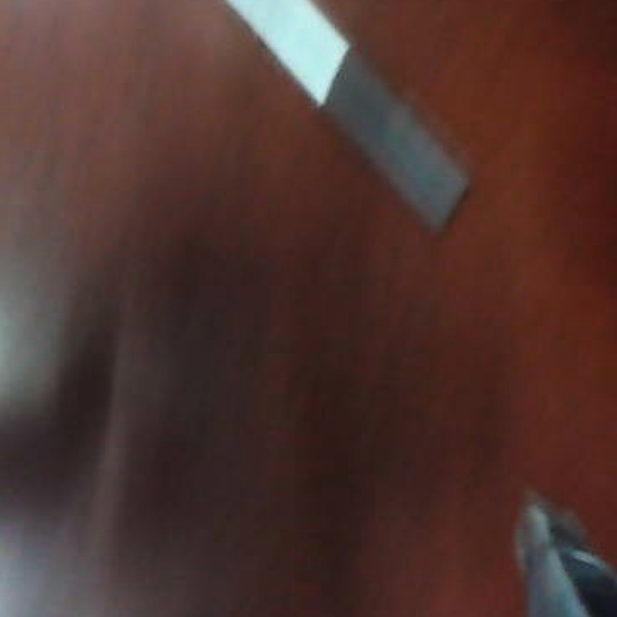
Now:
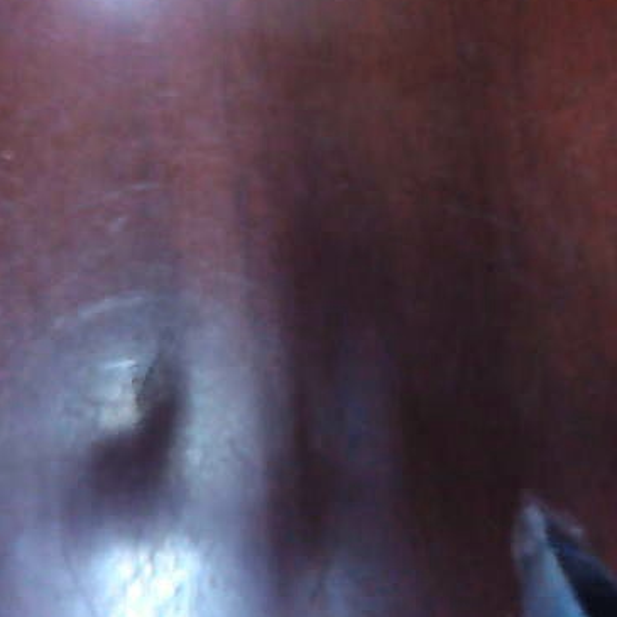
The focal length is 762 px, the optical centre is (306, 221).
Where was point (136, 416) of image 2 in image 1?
out of view
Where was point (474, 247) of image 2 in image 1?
[351, 286]
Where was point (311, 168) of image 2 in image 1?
[221, 182]
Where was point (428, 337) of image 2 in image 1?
[293, 360]
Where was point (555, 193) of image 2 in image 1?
[430, 253]
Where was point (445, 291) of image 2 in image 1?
[317, 321]
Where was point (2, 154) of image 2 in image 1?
out of view
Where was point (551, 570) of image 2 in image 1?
on the gripper
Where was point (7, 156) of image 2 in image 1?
out of view
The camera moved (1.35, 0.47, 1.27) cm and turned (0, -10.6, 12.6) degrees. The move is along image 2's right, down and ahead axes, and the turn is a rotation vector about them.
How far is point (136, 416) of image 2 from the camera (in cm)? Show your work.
In image 1: out of view, so can't triangulate
Estimated depth ≈ 20.8 cm
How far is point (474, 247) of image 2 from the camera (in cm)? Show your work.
In image 1: (351, 286)
Lens distortion: small
Without the rotation = (351, 286) rotated by (0, 10.6, -12.6) degrees = (508, 260)
Shift in x = 508 - 474 = 34 px
Pixels from centre = 508 - 306 = 202 px
Depth = (focal length * move right - pixels from centre * move ahead) / shift = (762 * 1.35 - 202 * 1.27) / 34 = (1028.7 - 256.54) / 34 = 772.16 / 34 = 22.7 cm
